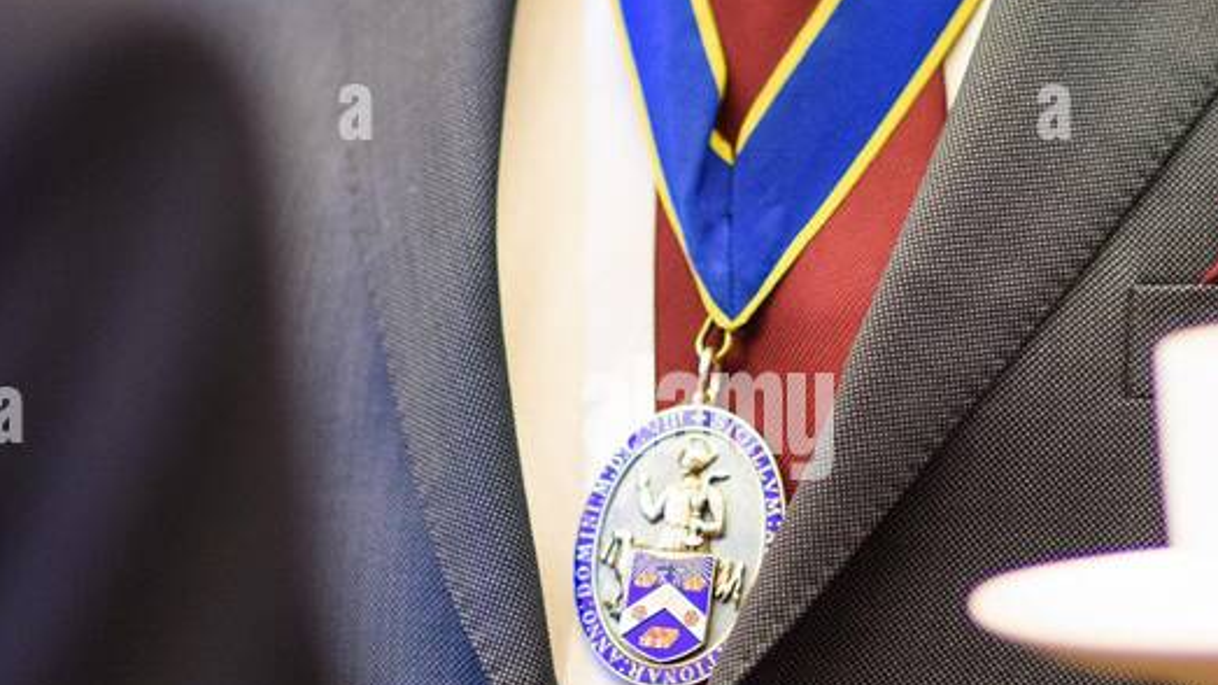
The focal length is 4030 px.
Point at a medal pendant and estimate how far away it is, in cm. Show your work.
Position in the image: (674, 544)
Edge pixels: (629, 681), (718, 408)
Span in the image = √((718 - 629)² + (681 - 408)²) = 287 px
Physical span ≈ 7.0 cm
Distance from the camera = focal length × physical span / span in the image = 4030 × 7.0 / 287 = 98.3 cm
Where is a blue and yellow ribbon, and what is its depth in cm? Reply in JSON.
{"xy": [851, 15], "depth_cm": 100.8}
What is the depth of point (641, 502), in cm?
98.7
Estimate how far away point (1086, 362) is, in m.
0.980
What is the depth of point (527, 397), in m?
0.995
